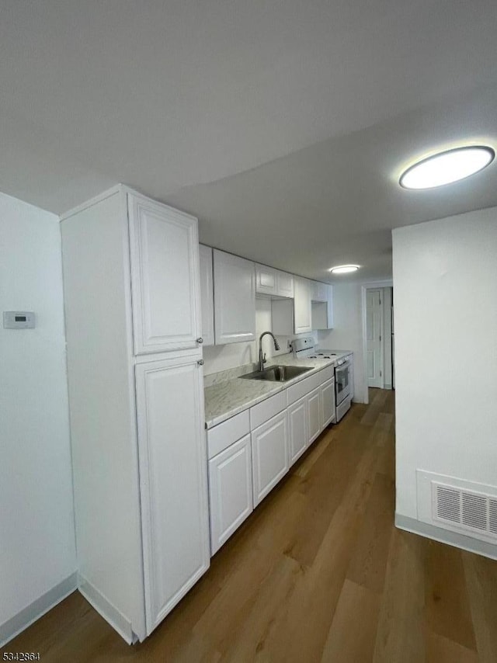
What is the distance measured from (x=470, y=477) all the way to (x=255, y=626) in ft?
4.95

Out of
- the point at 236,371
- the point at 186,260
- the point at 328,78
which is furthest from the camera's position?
the point at 236,371

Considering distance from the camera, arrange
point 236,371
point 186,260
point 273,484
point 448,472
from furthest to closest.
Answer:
1. point 236,371
2. point 273,484
3. point 448,472
4. point 186,260

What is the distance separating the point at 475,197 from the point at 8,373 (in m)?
2.53

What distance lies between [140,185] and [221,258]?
1.05 metres

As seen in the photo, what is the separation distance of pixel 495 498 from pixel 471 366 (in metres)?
0.80

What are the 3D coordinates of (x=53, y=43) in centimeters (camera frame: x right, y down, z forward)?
(-42, -62, 58)

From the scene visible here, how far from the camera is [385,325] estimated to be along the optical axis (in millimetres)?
5316

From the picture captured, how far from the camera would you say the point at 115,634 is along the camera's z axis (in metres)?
1.29

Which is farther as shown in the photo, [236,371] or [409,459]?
[236,371]

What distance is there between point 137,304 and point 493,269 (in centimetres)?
200

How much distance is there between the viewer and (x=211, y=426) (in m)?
1.59

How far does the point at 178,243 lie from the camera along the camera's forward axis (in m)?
1.41

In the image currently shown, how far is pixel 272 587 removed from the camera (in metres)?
1.49

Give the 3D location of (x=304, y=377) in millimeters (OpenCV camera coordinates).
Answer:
(591, 485, 2811)

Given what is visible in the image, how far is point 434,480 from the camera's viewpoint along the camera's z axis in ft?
5.86

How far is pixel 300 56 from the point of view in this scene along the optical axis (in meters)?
0.62

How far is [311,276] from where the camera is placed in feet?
12.3

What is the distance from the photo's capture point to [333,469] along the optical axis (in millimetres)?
2660

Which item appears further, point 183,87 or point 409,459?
point 409,459

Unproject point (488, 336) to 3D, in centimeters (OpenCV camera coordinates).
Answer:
(145, 3, 161)

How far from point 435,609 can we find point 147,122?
8.02 ft

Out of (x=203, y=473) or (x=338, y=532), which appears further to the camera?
(x=338, y=532)
